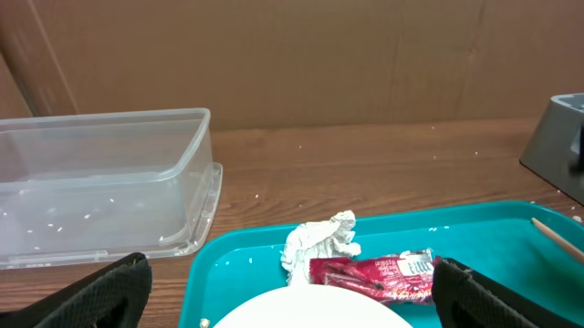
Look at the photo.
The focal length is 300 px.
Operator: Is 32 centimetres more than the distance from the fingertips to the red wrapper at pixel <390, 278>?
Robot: yes
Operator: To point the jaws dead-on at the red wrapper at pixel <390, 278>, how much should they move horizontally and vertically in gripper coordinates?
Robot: right: 9.0 centimetres, down: 14.2 centimetres
